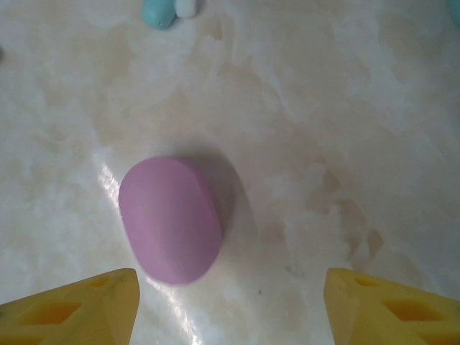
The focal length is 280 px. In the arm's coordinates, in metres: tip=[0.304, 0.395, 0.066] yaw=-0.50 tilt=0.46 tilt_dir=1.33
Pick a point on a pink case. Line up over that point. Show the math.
Pink case: at (171, 219)
Going straight down, the gripper lands at: (244, 242)
Offset right in the picture ~ -0.029 m
Offset up in the picture ~ 0.016 m
Picture right, in the arm's axes = (cos(yaw), sin(yaw)) = (cos(-0.50), sin(-0.50)) = (0.878, -0.479)
Picture up, in the arm's axes = (-sin(yaw), cos(yaw)) = (0.479, 0.878)
Move = offset right * picture right + offset up * picture up = -0.029 * (0.878, -0.479) + 0.016 * (0.479, 0.878) = (-0.018, 0.028) m
Goal = tip + move = (0.304, 0.395) + (-0.018, 0.028) = (0.286, 0.423) m
Length of the move = sqrt((-0.018)**2 + 0.028**2) = 0.033 m
Already lined up (within 0.02 m)? 0.033 >= 0.02, so no
